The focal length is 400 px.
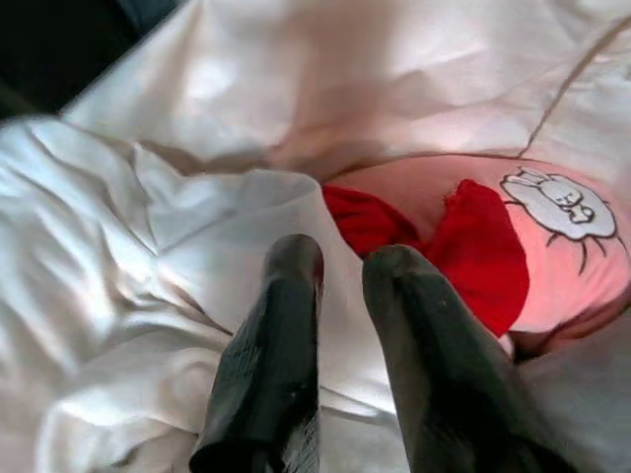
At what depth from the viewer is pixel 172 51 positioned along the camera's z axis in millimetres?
155

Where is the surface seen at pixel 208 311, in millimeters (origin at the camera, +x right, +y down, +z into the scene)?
(-40, 30, 151)

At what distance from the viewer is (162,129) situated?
16.8 centimetres

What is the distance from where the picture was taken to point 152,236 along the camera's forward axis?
0.159 meters

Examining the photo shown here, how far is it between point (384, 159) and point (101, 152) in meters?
0.154

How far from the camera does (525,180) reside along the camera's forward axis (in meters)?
0.227

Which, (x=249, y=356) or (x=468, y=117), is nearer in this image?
(x=249, y=356)

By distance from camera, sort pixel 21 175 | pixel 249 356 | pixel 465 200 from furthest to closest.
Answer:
pixel 465 200 > pixel 21 175 > pixel 249 356

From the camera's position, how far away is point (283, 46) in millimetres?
165

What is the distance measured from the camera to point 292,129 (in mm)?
203

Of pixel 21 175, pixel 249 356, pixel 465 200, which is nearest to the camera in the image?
pixel 249 356

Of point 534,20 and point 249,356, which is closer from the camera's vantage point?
point 249,356

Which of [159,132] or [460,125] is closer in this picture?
[159,132]

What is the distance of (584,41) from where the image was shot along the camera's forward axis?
0.538 ft

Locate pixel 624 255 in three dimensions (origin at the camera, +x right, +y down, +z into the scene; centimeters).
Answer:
(16.9, 1.3, 21.5)

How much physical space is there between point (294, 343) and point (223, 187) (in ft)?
0.366

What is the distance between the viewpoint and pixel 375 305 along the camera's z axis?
9.5cm

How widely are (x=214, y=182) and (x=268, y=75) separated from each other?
5.3 cm

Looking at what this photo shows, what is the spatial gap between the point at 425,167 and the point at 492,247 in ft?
0.234

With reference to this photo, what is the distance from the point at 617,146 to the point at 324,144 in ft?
0.490

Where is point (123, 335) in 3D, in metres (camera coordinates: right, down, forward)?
(-0.073, 0.040, 0.153)

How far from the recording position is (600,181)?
22.1 cm

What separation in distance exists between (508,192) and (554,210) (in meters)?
0.027
